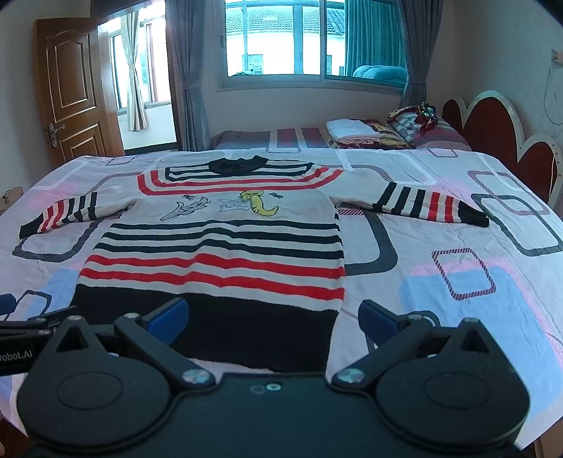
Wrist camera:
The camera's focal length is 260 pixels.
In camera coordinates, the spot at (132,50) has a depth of two hundred forty-nine centimetres.
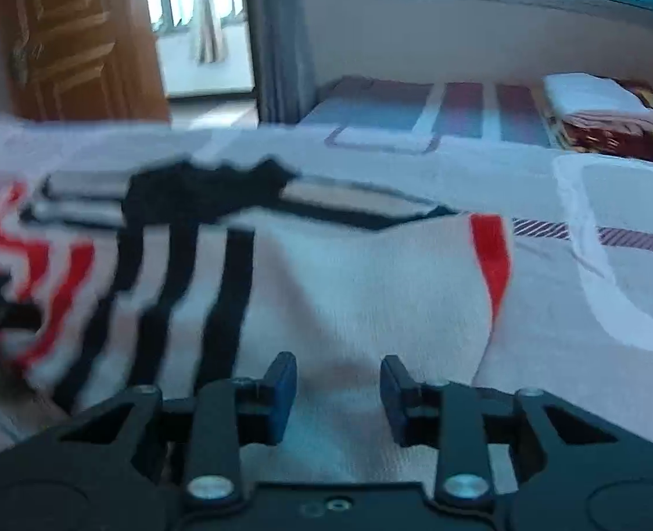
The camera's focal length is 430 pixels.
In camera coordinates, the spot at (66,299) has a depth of twenty-two centimetres.
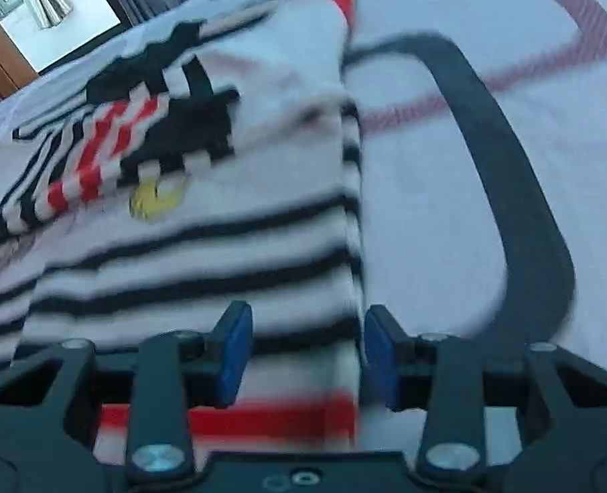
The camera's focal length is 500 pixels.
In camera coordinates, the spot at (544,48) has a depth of twenty-six centimetres.
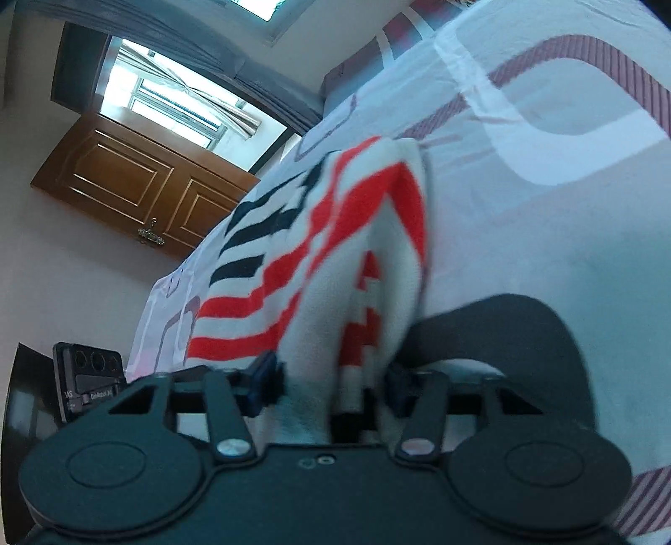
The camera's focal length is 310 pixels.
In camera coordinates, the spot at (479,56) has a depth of seventeen centimetres.
